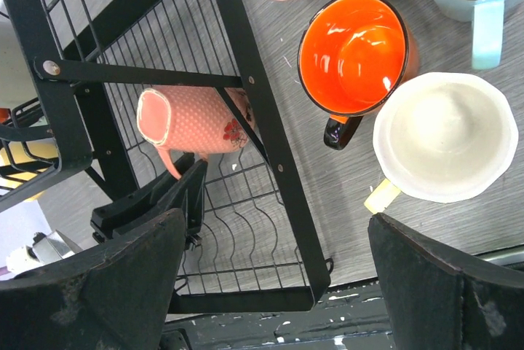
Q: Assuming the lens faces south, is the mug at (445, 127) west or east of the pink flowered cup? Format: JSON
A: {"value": "west"}
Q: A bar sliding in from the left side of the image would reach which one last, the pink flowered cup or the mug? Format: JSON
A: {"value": "the mug"}
